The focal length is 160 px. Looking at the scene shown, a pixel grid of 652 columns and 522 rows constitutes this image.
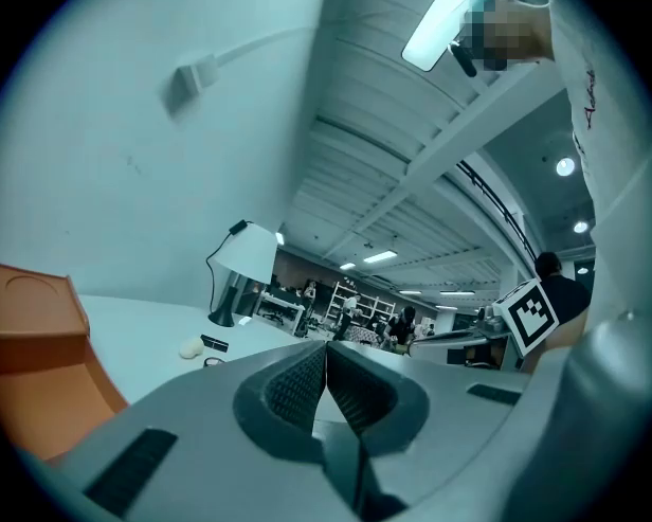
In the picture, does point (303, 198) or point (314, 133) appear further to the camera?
point (303, 198)

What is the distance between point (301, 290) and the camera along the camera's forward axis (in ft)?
15.051

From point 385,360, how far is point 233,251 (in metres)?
0.507

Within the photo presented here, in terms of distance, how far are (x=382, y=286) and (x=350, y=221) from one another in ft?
8.302

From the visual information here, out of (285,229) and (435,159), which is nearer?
(435,159)

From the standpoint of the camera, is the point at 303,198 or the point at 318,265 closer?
the point at 303,198

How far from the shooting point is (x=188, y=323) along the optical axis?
1.182 feet

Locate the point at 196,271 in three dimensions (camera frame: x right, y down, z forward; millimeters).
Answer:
(-599, 49, 621)

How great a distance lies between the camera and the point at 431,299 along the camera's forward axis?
4.514m

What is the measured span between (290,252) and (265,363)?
15.265 ft

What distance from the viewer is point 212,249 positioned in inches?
27.73

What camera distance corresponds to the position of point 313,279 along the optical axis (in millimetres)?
4659

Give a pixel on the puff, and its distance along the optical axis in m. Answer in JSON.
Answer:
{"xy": [191, 351], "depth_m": 0.234}

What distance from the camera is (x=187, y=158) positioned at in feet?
1.119

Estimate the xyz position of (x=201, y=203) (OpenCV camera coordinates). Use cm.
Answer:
(-47.6, -22.0, 50.4)

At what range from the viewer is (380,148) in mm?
1497

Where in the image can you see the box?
[25, 355]

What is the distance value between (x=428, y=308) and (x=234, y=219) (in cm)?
586.3

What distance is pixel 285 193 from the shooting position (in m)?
1.629
